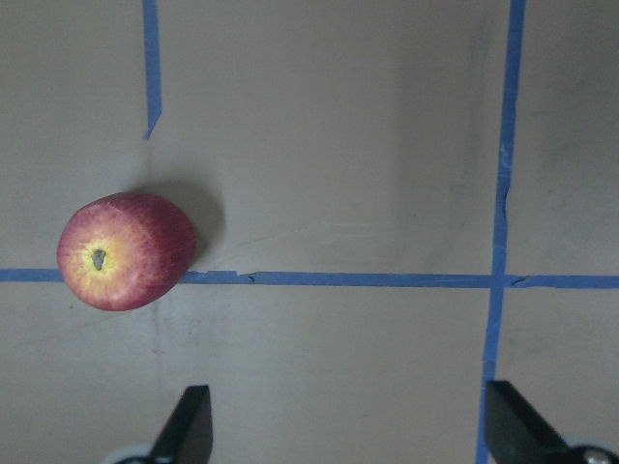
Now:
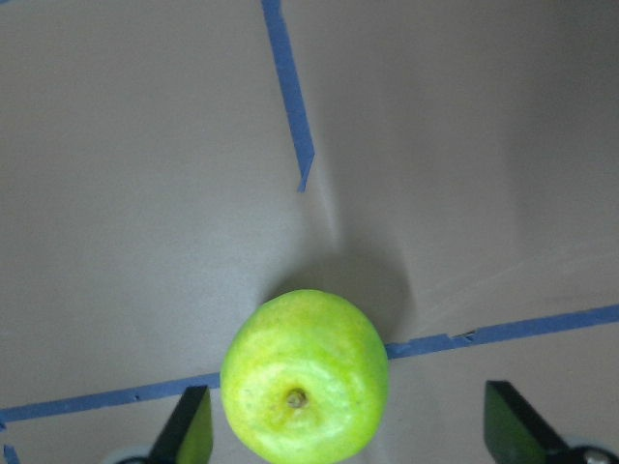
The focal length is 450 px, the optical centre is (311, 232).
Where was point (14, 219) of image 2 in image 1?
out of view
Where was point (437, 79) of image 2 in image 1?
[259, 81]
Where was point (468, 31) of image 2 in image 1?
[286, 52]
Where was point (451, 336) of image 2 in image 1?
[238, 274]
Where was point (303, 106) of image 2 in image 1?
[159, 75]
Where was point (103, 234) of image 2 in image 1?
out of view
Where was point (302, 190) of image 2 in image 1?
[146, 138]
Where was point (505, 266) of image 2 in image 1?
[285, 228]
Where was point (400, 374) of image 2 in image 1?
[196, 297]
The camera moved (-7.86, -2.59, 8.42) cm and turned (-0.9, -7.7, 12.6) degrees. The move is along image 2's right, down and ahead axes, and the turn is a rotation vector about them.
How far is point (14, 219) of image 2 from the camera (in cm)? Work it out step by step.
Same point in image 1: out of view, so can't triangulate
Estimated depth ≈ 26.1 cm
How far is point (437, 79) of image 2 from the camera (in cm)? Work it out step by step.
Same point in image 1: (259, 81)
Lens distortion: small
Corrected for the turn = (259, 81) rotated by (0.9, 7.7, -12.6) degrees = (287, 83)
Shift in x = 287 − 437 = -150 px
Pixels from centre = 287 − 311 = -24 px
Depth = (focal length × move right − pixels from centre × move ahead) / shift = (450 × (-7.86) − (-24) × 8.42) / (-150) = (-3537 − (-202.08)) / (-150) = -3334.92 / (-150) = 22.2 cm
